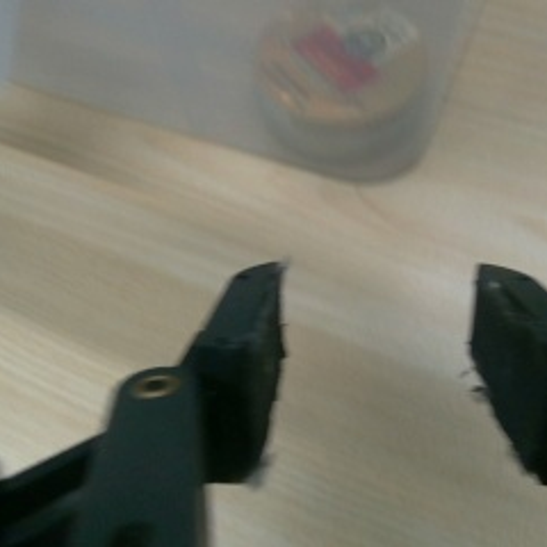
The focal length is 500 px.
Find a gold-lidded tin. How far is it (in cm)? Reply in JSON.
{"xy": [340, 55], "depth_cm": 24.7}
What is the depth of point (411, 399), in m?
0.169
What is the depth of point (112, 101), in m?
0.236
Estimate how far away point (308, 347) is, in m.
0.179
